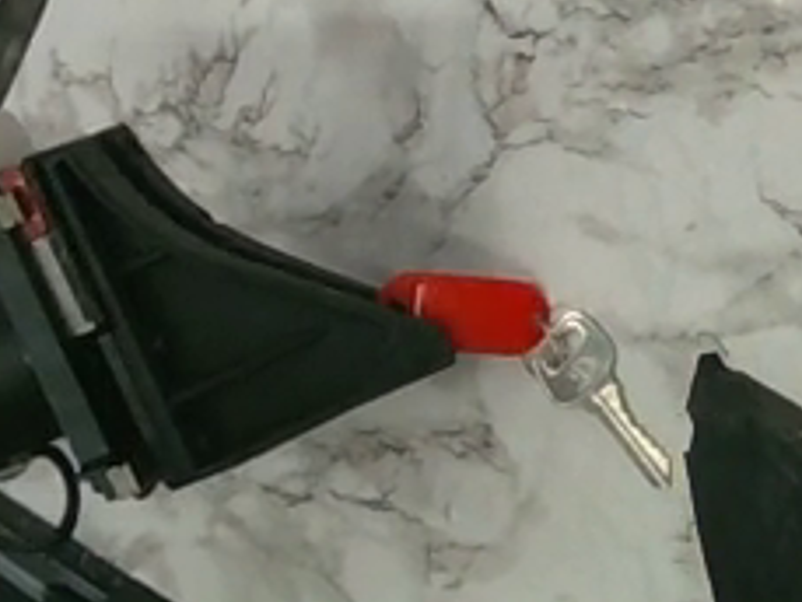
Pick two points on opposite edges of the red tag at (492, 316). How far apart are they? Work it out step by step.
True span ≈ 4.1 cm
Endpoints: (402, 308), (545, 321)
Apparent span = √((545 − 402)² + (321 − 308)²) = 144 px
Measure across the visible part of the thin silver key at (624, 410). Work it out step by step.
True span ≈ 4.9 cm
Endpoints: (548, 334), (672, 458)
Apparent span = √((672 − 548)² + (458 − 334)²) = 175 px
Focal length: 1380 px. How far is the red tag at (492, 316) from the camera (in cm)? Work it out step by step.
Depth = focal length × true span / apparent span = 1380 × 4.1 / 144 = 39.3 cm
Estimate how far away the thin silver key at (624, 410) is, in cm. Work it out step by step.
Depth = focal length × true span / apparent span = 1380 × 4.9 / 175 = 38.6 cm
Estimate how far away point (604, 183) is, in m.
0.373
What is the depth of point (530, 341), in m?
0.392
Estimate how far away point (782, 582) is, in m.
0.115
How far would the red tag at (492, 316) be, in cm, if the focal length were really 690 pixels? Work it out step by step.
Depth = focal length × true span / apparent span = 690 × 4.1 / 144 = 19.6 cm
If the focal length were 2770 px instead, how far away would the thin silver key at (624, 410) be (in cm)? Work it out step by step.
Depth = focal length × true span / apparent span = 2770 × 4.9 / 175 = 77.6 cm
